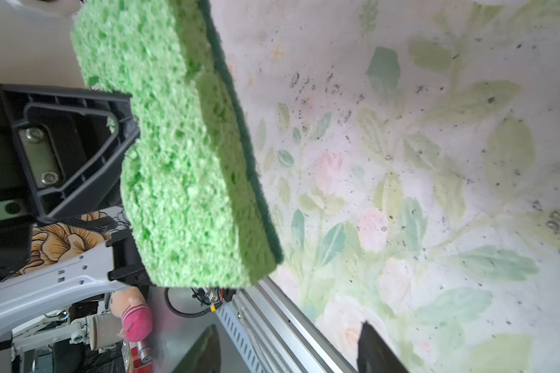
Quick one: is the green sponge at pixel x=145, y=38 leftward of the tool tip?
Yes

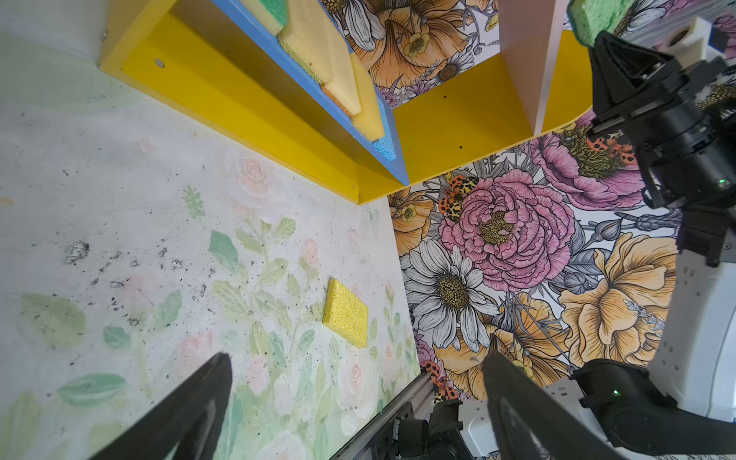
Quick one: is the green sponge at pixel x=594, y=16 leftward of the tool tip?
No

